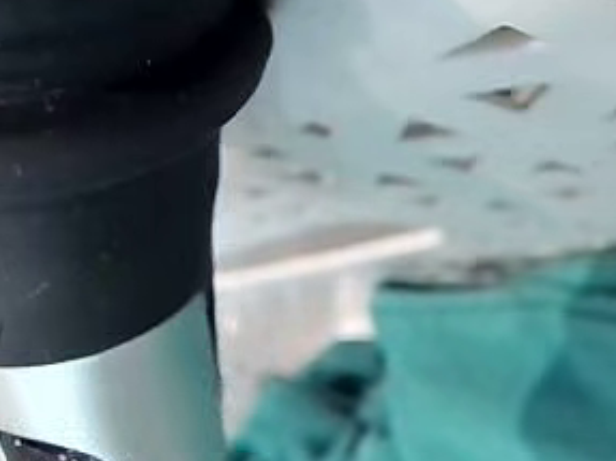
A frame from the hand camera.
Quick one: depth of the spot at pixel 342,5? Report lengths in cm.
6.7
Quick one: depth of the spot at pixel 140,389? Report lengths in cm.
7.6
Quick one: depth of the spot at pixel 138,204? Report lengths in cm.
6.4
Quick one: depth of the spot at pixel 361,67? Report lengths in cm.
7.6
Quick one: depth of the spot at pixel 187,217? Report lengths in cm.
6.9
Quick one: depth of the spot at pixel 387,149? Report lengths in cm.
9.8
